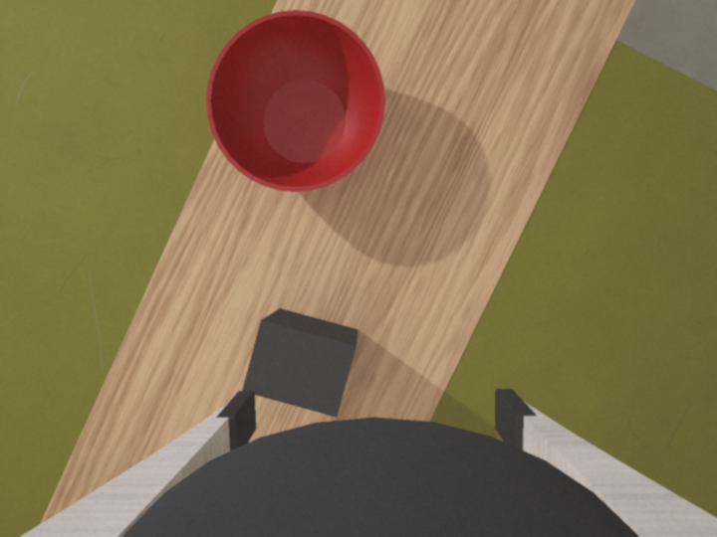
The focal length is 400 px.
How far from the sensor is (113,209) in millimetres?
294

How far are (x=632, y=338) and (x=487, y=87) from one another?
8.25 inches

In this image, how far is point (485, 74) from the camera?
28.5cm

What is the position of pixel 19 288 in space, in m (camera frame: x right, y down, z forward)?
(-0.251, 0.015, 0.297)

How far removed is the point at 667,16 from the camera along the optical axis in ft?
1.62

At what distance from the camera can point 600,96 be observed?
0.935 feet

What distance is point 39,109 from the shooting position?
29.2cm

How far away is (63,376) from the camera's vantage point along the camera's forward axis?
298mm

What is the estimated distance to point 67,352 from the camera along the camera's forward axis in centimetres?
29.8

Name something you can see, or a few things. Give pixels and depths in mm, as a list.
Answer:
- block (302, 361): 239 mm
- bowl (295, 100): 284 mm

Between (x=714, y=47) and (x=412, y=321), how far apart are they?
1.831 ft

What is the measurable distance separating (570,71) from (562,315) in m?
0.17

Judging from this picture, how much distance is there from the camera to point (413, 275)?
11.45 inches

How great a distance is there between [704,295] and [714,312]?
14 millimetres

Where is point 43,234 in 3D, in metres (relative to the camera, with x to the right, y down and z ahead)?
(-0.232, -0.025, 0.295)
